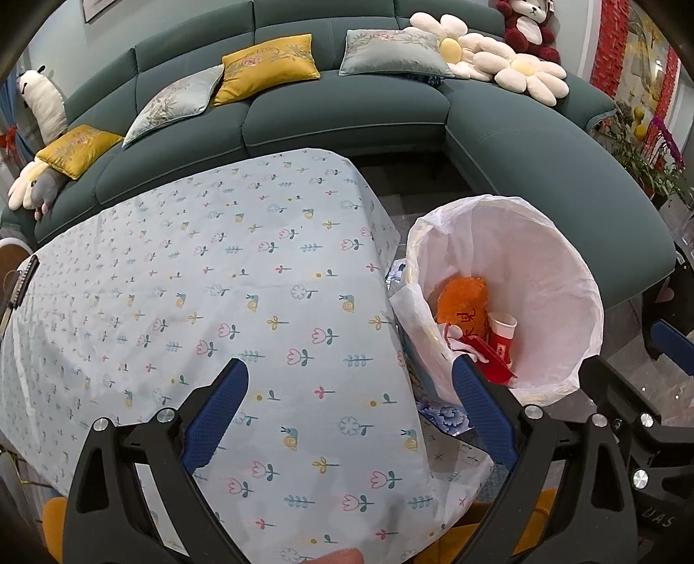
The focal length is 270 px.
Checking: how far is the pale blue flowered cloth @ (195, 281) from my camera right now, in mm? About 281mm.
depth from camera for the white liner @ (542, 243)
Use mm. About 288mm.
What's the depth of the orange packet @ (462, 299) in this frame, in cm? About 39.3cm.
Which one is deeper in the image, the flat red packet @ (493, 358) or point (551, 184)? Point (551, 184).
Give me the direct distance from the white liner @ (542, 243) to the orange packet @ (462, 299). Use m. About 0.156m.
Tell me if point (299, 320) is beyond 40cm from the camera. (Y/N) N.
